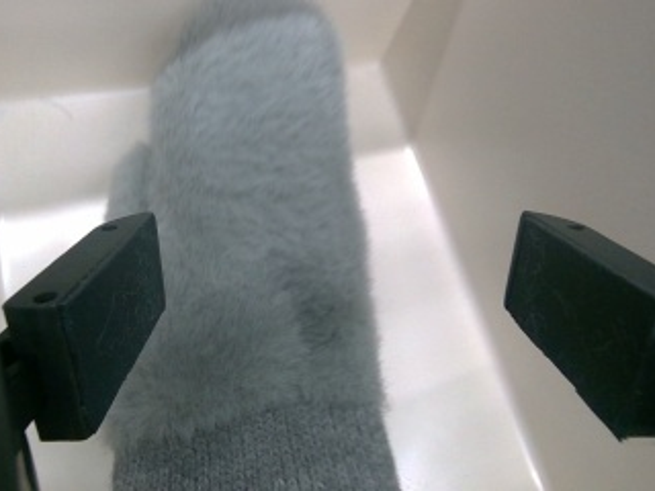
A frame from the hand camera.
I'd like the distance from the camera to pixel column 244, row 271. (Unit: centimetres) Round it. The depth is 19 centimetres.
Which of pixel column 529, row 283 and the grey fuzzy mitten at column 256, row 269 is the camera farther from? The grey fuzzy mitten at column 256, row 269 is further.
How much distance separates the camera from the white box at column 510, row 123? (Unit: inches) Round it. 7 inches.
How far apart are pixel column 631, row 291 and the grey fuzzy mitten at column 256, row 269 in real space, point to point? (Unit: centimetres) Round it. Best guess: 14 centimetres.
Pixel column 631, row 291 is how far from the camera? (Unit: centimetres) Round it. Looks like 7 centimetres.
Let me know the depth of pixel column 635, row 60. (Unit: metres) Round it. 0.14 metres, roughly.
